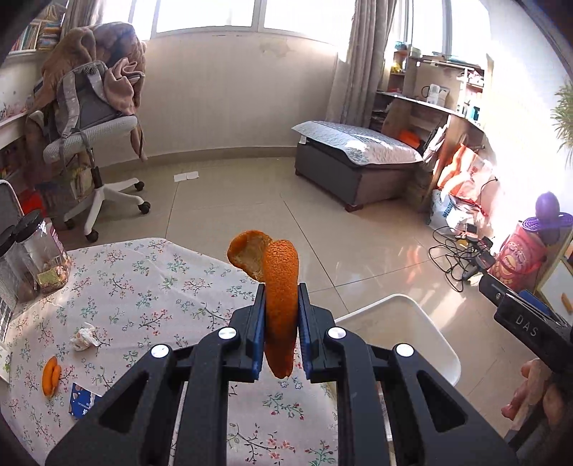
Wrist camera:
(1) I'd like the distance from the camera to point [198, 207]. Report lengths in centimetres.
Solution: 104.4 centimetres
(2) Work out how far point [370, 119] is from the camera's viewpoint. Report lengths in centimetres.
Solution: 148.9 centimetres
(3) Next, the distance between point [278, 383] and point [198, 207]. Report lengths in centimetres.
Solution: 97.0 centimetres
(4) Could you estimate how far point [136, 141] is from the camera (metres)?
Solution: 0.933 metres
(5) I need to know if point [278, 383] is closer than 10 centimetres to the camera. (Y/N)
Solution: N
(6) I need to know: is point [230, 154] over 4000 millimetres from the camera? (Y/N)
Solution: N
